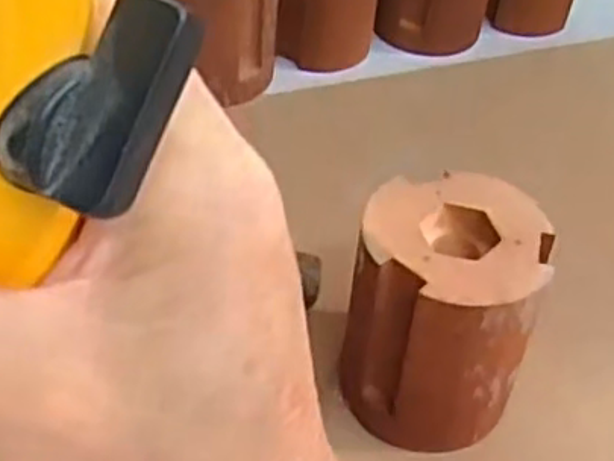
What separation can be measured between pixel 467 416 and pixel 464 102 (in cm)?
27.6

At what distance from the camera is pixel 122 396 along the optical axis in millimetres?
132

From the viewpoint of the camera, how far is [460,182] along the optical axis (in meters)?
0.39

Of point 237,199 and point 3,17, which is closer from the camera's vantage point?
point 3,17

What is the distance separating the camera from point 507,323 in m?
0.35

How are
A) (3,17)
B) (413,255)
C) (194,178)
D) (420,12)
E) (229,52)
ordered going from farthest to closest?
(420,12) > (229,52) > (413,255) > (194,178) > (3,17)

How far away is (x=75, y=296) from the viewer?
0.440ft

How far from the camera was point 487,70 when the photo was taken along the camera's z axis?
0.63 meters

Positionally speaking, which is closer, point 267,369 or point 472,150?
point 267,369

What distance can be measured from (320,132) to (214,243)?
1.473 ft

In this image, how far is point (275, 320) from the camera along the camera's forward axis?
145mm

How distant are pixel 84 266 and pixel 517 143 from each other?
0.48 meters

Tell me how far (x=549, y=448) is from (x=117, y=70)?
351mm

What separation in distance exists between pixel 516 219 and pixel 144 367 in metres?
0.26

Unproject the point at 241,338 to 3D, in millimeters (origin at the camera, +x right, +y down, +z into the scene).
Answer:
(-10, 17, 140)

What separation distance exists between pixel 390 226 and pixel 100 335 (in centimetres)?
24.1

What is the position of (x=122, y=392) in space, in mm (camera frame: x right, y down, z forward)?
(-26, 23, 132)

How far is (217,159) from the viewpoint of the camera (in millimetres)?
138

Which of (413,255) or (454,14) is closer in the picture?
(413,255)

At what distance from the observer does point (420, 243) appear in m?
0.36

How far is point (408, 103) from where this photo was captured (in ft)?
1.98

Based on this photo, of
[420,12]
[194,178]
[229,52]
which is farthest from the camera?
[420,12]

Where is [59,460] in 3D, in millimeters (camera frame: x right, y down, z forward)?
(-34, 32, 128)
